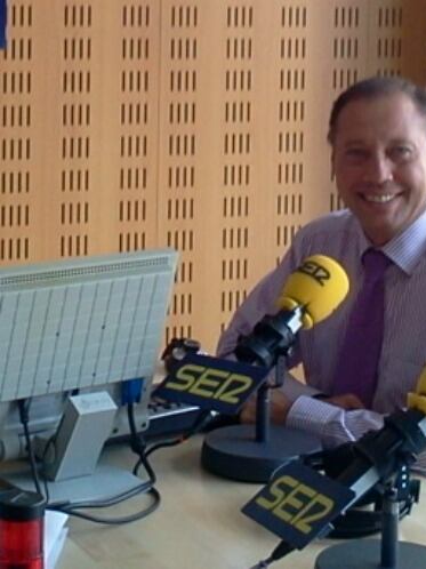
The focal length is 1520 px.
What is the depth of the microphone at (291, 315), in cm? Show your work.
Edge pixels: (239, 361), (339, 262)
True size parallel to the image plane: about 20.2 cm
Size in pixels = sqrt((339 - 239)^2 + (361 - 262)^2) = 141 px
Depth = focal length * true size / size in pixels = 1520 * 20.2 / 141 = 217.8 cm
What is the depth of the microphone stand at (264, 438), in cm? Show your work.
Edge pixels: (201, 464), (321, 443)
True size parallel to the image plane: about 18.9 cm
Size in pixels = sqrt((321 - 201)^2 + (464 - 443)^2) = 122 px
Depth = focal length * true size / size in pixels = 1520 * 18.9 / 122 = 235.5 cm
